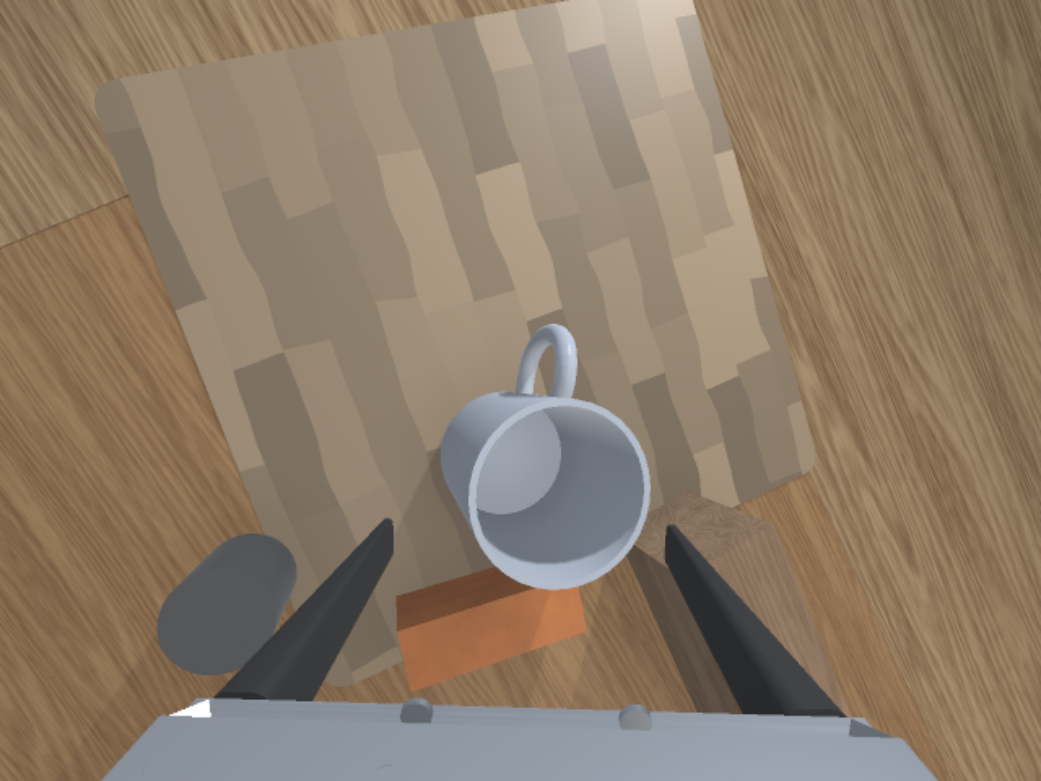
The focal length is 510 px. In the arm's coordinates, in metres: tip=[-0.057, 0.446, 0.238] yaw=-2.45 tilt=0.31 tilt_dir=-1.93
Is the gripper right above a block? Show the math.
Block: at (480, 623)
Going straight down, the gripper lands at: (461, 461)
Error right in the image ~ 0.006 m
Error up in the image ~ -0.081 m
Image right, in the arm's axes = (cos(yaw), sin(yaw)) = (cos(-2.45), sin(-2.45)) = (-0.770, -0.638)
Image up, in the arm's axes = (-sin(yaw), cos(yaw)) = (0.638, -0.770)
Move = error right * image right + error up * image up = 0.006 * (-0.770, -0.638) + (-0.081) * (0.638, -0.770) = (-0.056, 0.059) m
Target = tip + move = (-0.057, 0.446) + (-0.056, 0.059) = (-0.113, 0.505) m
Distance to move = sqrt((-0.056)**2 + 0.059**2) = 0.081 m
Lined up (within 0.02 m)? 0.081 >= 0.02, so no
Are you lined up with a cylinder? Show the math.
Cylinder: at (228, 606)
Going straight down, the gripper lands at: (461, 461)
Error right in the image ~ -0.114 m
Error up in the image ~ -0.054 m
Image right, in the arm's axes = (cos(yaw), sin(yaw)) = (cos(-2.45), sin(-2.45)) = (-0.770, -0.638)
Image up, in the arm's axes = (-sin(yaw), cos(yaw)) = (0.638, -0.770)
Move = error right * image right + error up * image up = -0.114 * (-0.770, -0.638) + (-0.054) * (0.638, -0.770) = (0.053, 0.114) m
Target = tip + move = (-0.057, 0.446) + (0.053, 0.114) = (-0.004, 0.560) m
Distance to move = sqrt(0.053**2 + 0.114**2) = 0.126 m
Lined up (within 0.02 m)? 0.126 >= 0.02, so no
